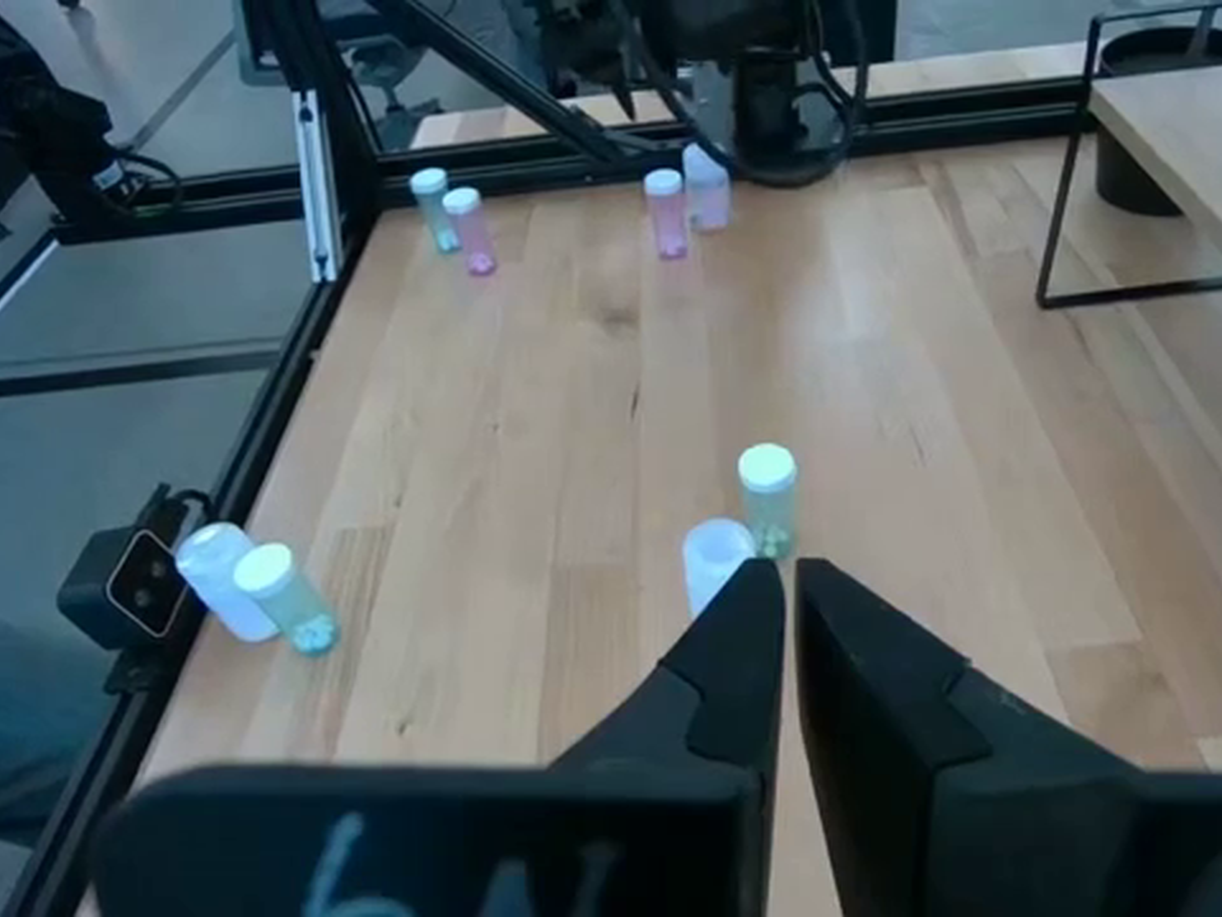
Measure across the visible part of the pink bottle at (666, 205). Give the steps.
Actual span ≈ 6.4 cm
Opposite edges: (661, 169), (674, 257)
Span in the image = sqrt((674 - 661)^2 + (257 - 169)^2) = 89 px
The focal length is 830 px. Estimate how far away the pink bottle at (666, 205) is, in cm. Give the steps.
Distance = focal length * actual span / span in the image = 830 * 6.4 / 89 = 59.7 cm
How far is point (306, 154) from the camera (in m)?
0.709
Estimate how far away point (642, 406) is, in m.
0.525
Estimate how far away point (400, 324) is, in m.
0.615
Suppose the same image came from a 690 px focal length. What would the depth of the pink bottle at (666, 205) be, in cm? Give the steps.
Distance = focal length * actual span / span in the image = 690 * 6.4 / 89 = 49.6 cm
